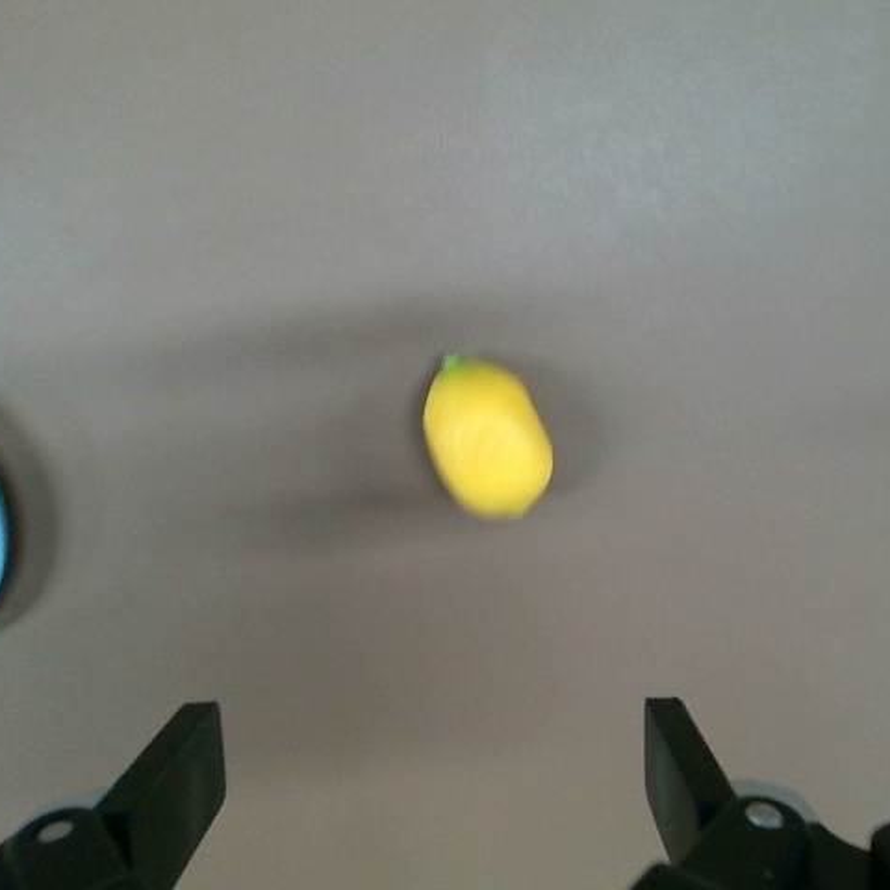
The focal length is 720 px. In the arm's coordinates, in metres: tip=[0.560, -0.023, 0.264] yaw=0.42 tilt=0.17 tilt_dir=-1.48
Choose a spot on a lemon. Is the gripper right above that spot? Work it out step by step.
Lemon: at (488, 444)
Going straight down, the gripper lands at: (479, 454)
Error right in the picture ≈ 0.004 m
Error up in the picture ≈ 0.005 m
Picture right, in the arm's axes = (cos(yaw), sin(yaw)) = (cos(0.42), sin(0.42)) = (0.913, 0.408)
Picture up, in the arm's axes = (-sin(yaw), cos(yaw)) = (-0.408, 0.913)
Move = error right · picture right + error up · picture up = 0.004 · (0.913, 0.408) + 0.005 · (-0.408, 0.913) = (0.002, 0.006) m
New position = tip + move = (0.560, -0.023) + (0.002, 0.006) = (0.562, -0.017) m
Length of the move = √(0.002² + 0.006²) = 0.006 m
Lined up (within 0.02 m)? 0.006 < 0.02, so yes
